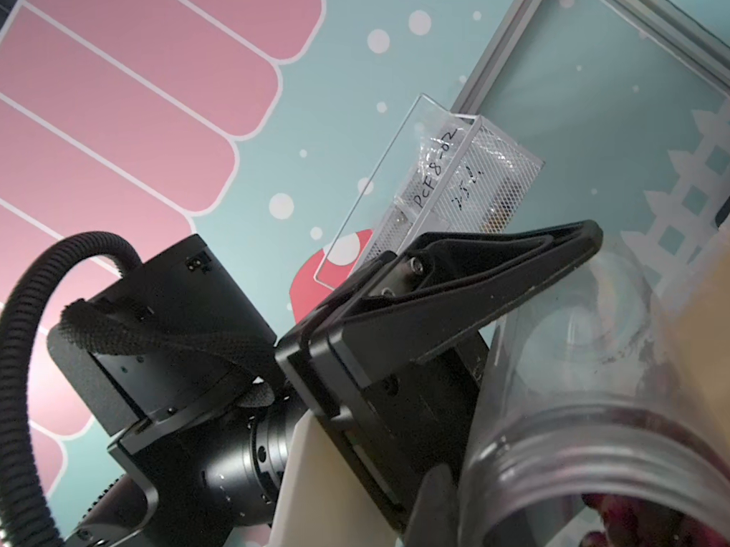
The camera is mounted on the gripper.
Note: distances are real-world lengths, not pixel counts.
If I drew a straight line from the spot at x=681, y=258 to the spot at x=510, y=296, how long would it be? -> approx. 59.5 centimetres
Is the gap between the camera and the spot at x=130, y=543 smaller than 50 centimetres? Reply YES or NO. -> YES
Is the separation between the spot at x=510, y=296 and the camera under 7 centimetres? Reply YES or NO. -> NO
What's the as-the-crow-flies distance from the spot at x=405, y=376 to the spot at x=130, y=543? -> approx. 13.6 centimetres
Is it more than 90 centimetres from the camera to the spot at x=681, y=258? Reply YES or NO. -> NO
